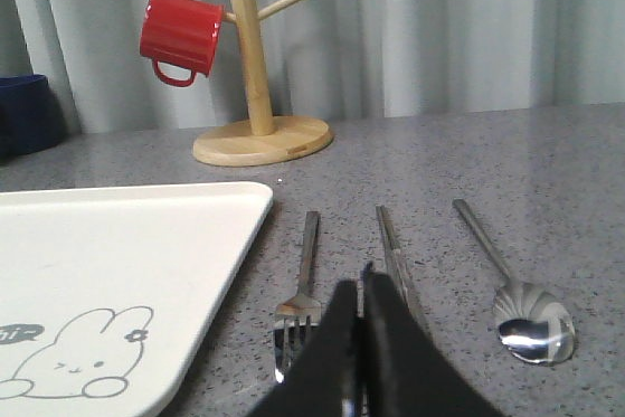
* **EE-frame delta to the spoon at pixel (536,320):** Right: 8.7 centimeters, then down: 9.8 centimeters, then forward: 13.5 centimeters.
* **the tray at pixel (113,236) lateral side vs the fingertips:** Left.
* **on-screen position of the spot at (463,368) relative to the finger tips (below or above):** Below.
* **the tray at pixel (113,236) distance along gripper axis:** 26.2 centimeters.
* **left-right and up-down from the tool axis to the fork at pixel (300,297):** Left: 3.3 centimeters, then down: 9.5 centimeters.
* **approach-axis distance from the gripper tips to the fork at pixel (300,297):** 14.9 centimeters.
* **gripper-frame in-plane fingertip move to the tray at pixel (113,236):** Left: 18.1 centimeters, then down: 11.9 centimeters.
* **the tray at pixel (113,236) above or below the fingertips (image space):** Above.
